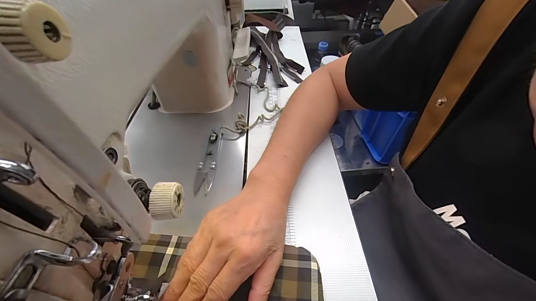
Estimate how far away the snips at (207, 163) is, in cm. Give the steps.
Opposite edges: (213, 129), (196, 195)
Physical size ≈ 8.8 cm
Size in the image = sqrt((213 - 196)^2 + (195 - 129)^2) = 68 px
Focal length ≈ 230 px
Distance from the camera = focal length * physical size / size in the image = 230 * 8.8 / 68 = 29.8 cm
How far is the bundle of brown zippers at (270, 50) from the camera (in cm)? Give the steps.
Opposite edges: (279, 13), (279, 87)
Physical size ≈ 16.3 cm
Size in the image = 87 - 13 = 74 px
Distance from the camera = focal length * physical size / size in the image = 230 * 16.3 / 74 = 50.7 cm
